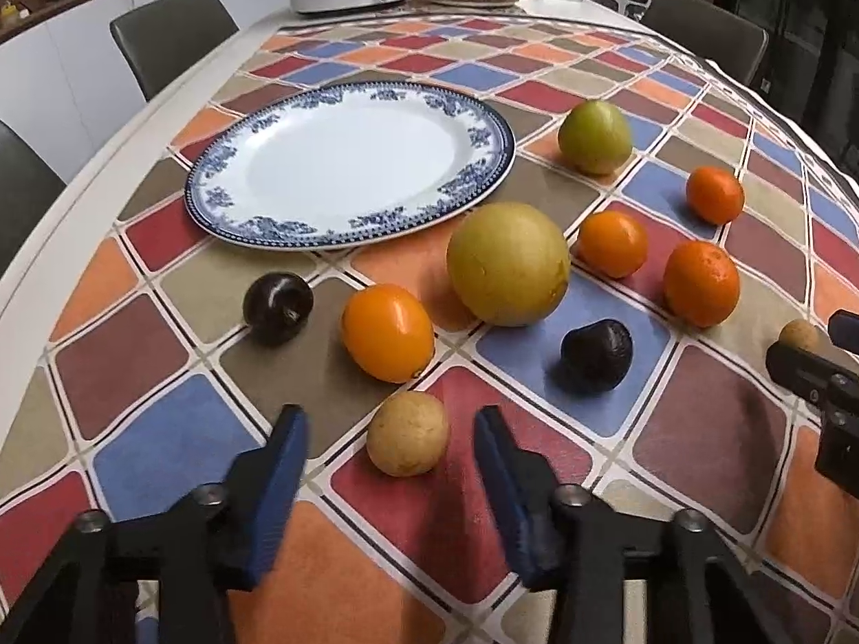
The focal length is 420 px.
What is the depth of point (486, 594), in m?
0.106
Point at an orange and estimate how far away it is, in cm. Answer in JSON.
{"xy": [388, 333], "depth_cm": 14.4}
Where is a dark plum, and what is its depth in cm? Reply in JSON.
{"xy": [278, 309], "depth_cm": 16.3}
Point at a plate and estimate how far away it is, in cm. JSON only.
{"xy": [230, 227], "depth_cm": 21.3}
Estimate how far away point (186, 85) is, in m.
0.465
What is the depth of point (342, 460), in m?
0.140
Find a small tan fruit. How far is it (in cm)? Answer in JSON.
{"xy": [409, 434], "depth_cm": 12.3}
